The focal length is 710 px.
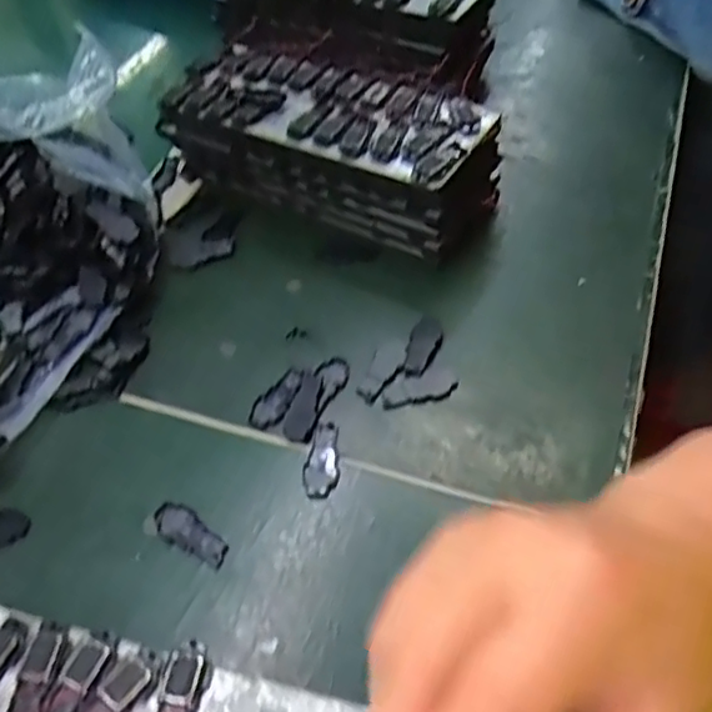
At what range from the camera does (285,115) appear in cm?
42.8

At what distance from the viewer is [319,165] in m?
0.41

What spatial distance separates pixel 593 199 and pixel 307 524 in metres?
0.28

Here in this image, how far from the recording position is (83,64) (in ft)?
1.53

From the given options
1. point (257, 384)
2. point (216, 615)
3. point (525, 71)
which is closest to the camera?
point (216, 615)

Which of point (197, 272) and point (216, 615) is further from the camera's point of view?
point (197, 272)

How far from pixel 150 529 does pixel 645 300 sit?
0.28 meters

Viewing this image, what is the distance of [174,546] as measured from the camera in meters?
0.32

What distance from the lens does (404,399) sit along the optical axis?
0.36 metres

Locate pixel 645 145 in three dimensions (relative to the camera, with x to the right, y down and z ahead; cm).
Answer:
(19.8, -14.4, 48.8)

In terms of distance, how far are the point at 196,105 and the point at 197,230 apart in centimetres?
7.5

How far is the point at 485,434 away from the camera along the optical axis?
0.34 m

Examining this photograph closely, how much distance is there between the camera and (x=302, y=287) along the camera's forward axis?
1.360ft

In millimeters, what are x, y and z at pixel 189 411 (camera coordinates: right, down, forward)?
(-85, 28, 365)

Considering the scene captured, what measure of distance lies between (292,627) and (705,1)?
0.50 m

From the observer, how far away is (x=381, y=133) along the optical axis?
1.325 ft

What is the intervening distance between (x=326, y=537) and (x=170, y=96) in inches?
11.48

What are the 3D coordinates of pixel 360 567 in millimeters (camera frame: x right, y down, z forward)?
(2, 89, 300)

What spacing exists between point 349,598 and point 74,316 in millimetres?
221

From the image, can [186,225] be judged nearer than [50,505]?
No

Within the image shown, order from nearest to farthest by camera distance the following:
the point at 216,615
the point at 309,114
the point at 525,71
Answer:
1. the point at 216,615
2. the point at 309,114
3. the point at 525,71

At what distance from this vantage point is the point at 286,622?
11.43 inches

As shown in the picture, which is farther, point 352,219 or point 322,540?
point 352,219
